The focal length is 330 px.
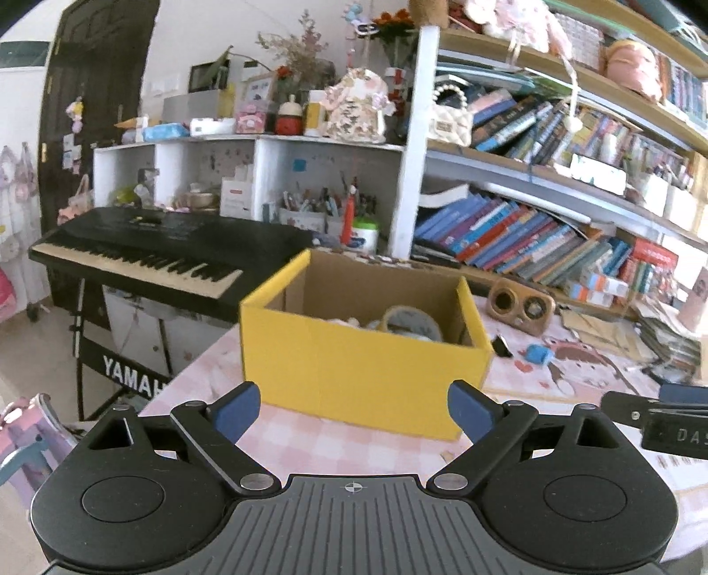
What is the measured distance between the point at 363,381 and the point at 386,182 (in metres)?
0.784

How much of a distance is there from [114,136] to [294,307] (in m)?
1.458

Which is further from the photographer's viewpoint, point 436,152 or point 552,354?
point 436,152

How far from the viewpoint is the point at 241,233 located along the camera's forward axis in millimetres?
752

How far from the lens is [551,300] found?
1.801ft

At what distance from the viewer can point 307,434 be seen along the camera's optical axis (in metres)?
0.316

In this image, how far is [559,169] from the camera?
2.048 ft

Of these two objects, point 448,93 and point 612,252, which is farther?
point 612,252

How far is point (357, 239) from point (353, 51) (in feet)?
1.871

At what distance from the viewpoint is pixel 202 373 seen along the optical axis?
37.4 centimetres

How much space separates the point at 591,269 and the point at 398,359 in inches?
29.43

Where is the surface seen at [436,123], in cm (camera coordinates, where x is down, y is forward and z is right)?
(-40.4, 63.9, 18.1)

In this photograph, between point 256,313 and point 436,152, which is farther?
point 436,152

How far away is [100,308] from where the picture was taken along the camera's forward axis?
1290 millimetres

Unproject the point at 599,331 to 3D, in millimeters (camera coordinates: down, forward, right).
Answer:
(63, 623, 576)

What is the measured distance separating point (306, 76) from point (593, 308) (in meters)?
0.990

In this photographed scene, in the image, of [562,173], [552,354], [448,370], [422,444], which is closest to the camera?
[448,370]

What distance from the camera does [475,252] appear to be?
0.800 meters

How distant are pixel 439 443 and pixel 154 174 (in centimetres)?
110.8

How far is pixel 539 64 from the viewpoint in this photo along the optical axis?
1.758ft

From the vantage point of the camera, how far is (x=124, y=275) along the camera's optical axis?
582mm

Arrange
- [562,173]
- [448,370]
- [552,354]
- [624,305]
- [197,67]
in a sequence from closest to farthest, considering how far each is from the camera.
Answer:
1. [448,370]
2. [552,354]
3. [562,173]
4. [624,305]
5. [197,67]

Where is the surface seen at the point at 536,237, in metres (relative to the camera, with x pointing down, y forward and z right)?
(-0.175, 0.747, 0.466)
